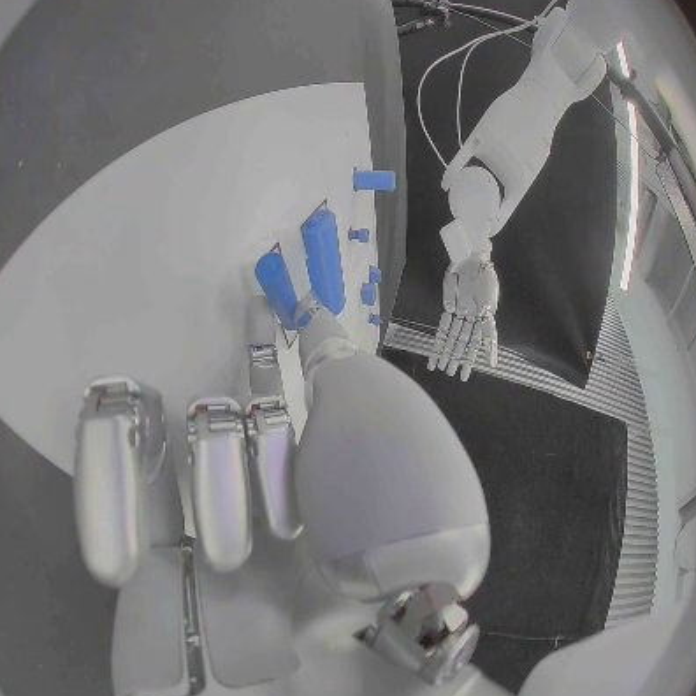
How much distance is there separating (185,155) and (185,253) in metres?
0.038

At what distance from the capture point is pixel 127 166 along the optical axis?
5.5 cm

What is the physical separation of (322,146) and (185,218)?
147mm

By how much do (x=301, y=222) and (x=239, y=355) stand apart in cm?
9.4

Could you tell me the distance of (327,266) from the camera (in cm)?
15.9

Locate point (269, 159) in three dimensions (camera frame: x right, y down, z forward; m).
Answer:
(-0.047, -0.098, 0.128)

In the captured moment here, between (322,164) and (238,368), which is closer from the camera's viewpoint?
(238,368)

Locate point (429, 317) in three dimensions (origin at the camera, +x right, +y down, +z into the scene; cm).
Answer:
(37.4, -11.4, 105.6)

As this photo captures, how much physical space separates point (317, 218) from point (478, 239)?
27.3 centimetres

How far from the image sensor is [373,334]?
1.476 feet

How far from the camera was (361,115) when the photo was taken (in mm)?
259

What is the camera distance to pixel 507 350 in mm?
1001

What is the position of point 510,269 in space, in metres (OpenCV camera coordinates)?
(0.646, -0.252, 0.811)

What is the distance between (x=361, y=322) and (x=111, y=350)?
31.4 centimetres

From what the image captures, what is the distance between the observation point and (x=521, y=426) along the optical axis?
82.6 cm

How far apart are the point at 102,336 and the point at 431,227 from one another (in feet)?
3.011

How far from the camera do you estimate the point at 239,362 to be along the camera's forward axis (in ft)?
0.426

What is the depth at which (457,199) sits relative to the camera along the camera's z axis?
30.6cm

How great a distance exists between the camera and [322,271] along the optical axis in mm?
160

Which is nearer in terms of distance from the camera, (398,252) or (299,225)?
(299,225)

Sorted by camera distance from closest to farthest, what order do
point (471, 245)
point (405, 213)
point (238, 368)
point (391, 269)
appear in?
point (238, 368), point (471, 245), point (391, 269), point (405, 213)

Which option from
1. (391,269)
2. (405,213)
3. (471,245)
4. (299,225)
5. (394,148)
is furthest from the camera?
(405,213)

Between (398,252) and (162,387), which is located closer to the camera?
(162,387)
